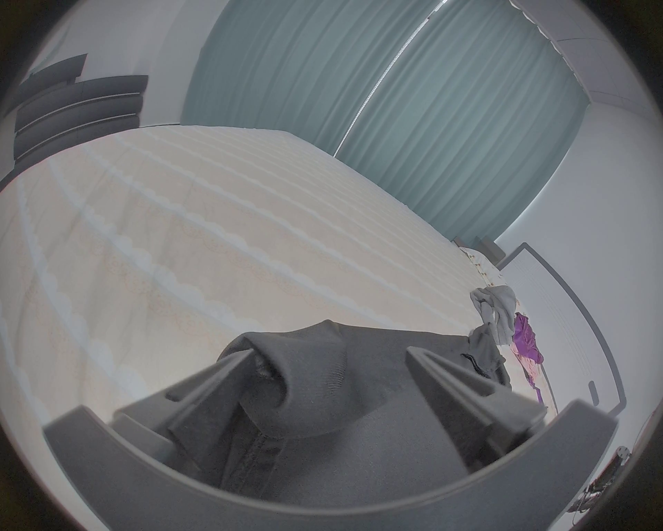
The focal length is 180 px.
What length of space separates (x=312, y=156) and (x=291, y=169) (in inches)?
13.87

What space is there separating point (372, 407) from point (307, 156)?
79.6cm

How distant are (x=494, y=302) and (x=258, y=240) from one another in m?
0.67

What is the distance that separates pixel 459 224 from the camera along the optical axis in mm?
1410

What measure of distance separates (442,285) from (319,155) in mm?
820

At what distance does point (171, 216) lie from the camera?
150mm

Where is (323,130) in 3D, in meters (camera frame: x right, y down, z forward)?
(-0.054, -1.016, 1.154)

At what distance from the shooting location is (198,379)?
0.06m

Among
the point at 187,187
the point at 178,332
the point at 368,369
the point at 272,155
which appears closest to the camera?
the point at 178,332

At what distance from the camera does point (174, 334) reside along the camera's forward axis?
94 millimetres

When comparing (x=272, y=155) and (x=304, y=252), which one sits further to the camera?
(x=272, y=155)

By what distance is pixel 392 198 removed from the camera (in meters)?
0.97

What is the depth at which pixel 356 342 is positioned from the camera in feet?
0.54

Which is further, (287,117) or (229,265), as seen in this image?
(287,117)

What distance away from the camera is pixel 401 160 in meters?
1.19

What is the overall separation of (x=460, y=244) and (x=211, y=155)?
1781 mm

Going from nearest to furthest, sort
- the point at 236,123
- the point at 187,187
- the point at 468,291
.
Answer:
the point at 187,187 → the point at 468,291 → the point at 236,123

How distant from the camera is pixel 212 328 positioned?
0.367 feet

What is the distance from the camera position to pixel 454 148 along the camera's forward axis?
1035 millimetres

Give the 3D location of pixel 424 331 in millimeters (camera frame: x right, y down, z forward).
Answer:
(142, 100, 242)

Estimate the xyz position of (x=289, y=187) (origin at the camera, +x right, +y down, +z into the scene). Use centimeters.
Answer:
(-8.4, -15.9, 34.3)

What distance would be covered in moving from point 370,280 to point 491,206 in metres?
1.80

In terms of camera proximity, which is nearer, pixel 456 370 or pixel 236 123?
pixel 456 370
